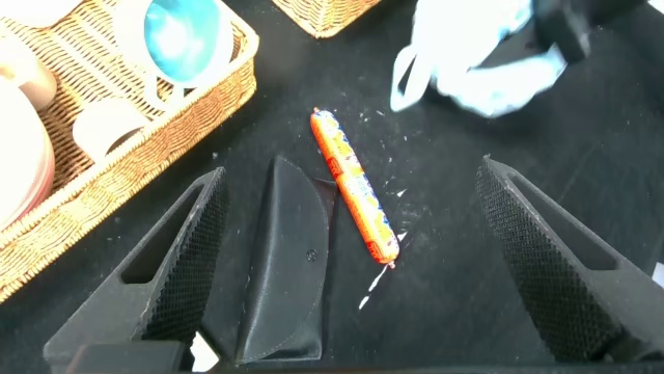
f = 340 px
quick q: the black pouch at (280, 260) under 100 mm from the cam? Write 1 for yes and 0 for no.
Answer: 0
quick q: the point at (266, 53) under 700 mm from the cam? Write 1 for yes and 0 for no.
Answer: 1
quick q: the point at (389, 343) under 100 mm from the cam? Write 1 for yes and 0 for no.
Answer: 0
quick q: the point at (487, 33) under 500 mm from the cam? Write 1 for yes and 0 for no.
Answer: 1
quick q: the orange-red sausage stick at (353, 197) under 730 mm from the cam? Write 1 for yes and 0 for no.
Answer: 1
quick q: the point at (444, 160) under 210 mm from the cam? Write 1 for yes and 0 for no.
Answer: 0
